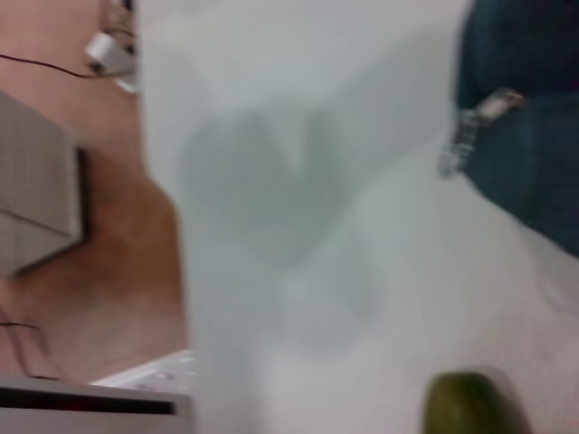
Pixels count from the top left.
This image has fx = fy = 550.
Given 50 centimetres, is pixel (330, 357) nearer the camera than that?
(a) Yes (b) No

(a) Yes

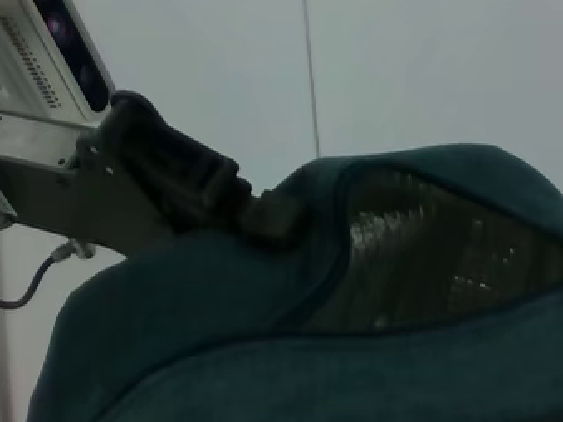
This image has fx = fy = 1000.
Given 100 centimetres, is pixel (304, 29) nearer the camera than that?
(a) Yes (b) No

(a) Yes

